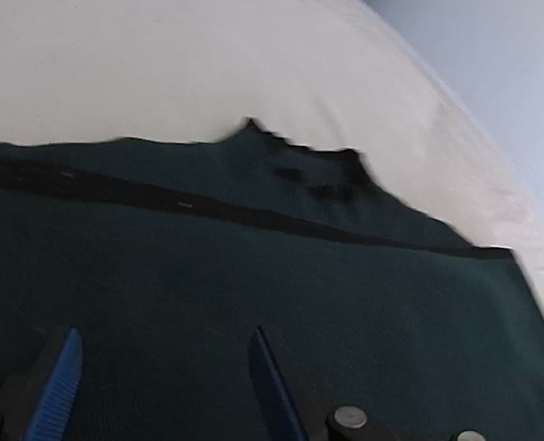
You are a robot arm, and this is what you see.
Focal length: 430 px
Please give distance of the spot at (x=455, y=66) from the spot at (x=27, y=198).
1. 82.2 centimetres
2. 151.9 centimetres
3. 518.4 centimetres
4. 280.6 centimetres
2

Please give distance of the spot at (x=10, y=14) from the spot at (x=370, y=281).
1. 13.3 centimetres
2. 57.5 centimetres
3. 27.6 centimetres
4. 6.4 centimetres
3

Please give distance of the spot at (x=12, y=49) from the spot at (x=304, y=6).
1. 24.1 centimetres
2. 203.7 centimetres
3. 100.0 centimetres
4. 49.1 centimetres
4

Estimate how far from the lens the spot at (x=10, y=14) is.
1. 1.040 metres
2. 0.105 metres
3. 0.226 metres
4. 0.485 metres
3

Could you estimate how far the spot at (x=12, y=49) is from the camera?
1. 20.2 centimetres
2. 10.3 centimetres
1

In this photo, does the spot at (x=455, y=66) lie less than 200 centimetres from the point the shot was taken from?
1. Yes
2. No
1

